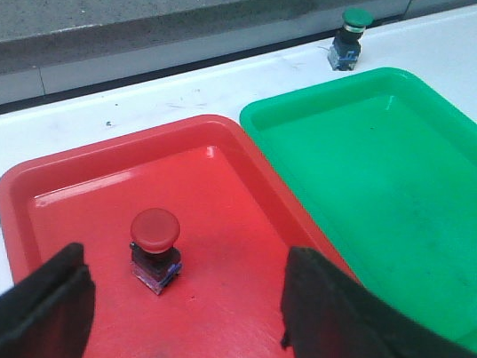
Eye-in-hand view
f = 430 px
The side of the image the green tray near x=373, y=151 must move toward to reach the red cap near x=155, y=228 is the left.
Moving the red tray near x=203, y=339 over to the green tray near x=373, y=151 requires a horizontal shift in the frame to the right.
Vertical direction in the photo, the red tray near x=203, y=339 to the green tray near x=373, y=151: up.
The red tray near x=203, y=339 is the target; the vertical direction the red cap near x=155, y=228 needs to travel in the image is down.
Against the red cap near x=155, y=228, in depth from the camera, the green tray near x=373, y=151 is farther.
